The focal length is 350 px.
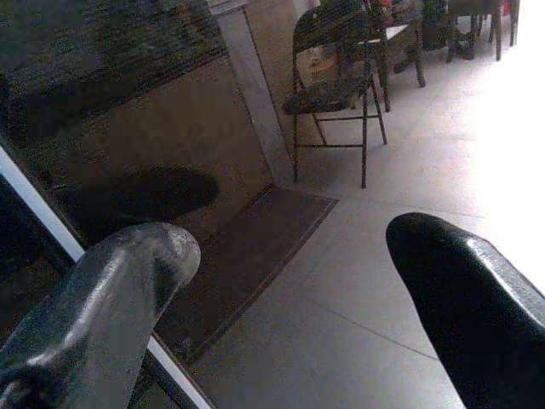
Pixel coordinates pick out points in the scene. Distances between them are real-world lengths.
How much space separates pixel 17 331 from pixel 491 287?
87 mm

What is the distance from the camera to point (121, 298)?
0.067 meters

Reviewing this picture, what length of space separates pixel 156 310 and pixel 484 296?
0.072m

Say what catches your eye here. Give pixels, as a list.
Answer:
- folding chair (335, 94)

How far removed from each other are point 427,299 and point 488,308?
0.063 feet

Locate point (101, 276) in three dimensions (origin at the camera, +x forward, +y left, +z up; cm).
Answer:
(6.6, 3.3, -1.4)

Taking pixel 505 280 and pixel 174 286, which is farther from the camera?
pixel 174 286

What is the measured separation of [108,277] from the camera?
67mm

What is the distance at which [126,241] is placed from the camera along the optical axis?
7.7cm

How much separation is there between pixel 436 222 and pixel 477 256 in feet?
0.061

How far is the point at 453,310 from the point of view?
7.4 centimetres

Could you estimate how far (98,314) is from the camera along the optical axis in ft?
0.200

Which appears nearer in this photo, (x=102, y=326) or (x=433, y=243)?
(x=102, y=326)

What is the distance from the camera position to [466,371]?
0.072m

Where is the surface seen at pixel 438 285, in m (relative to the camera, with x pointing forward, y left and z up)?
(0.079, -0.038, -0.019)

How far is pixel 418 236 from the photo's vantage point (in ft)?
0.292

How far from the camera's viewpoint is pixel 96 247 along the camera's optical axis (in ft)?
0.248
